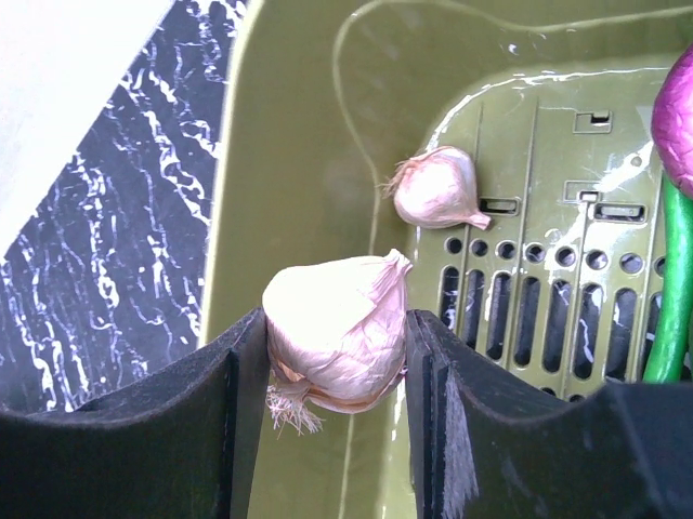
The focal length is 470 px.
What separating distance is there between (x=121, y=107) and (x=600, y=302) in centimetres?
50.3

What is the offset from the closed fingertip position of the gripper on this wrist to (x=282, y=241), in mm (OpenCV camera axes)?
(-27, -27, 63)

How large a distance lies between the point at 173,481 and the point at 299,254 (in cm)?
15.9

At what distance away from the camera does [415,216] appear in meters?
0.26

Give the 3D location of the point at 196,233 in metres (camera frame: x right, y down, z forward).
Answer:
(-0.139, -0.025, 0.443)

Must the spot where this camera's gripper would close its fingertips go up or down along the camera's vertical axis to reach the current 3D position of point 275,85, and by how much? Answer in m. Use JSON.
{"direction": "up", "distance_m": 0.090}

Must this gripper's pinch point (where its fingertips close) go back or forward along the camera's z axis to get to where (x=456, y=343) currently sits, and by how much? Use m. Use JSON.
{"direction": "back", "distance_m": 0.042}

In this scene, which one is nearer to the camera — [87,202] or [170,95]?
[170,95]

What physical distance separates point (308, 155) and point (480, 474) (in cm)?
17.7

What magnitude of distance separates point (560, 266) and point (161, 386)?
0.742 ft

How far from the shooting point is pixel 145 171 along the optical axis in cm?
48.9

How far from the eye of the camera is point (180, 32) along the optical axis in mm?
467

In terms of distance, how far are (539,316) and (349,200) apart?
0.12 m

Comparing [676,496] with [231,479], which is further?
[231,479]

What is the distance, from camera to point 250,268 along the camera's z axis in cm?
19.8

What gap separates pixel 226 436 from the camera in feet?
0.31

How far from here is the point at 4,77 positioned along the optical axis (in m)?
0.48

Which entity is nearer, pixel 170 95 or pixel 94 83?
pixel 170 95

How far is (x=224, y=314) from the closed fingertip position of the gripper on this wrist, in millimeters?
63

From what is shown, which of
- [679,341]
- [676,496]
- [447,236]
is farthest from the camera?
[447,236]

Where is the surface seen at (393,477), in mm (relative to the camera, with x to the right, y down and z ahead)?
(30, 140, 298)

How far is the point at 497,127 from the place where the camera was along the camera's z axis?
27.0 cm

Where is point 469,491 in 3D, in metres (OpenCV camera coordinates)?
(0.018, 0.035, 0.068)

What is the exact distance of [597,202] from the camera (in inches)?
9.51

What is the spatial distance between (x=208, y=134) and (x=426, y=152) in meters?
0.24

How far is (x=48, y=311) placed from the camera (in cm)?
58.5

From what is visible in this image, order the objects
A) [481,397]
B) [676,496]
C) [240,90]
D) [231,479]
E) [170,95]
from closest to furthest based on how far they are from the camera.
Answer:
[676,496]
[481,397]
[231,479]
[240,90]
[170,95]
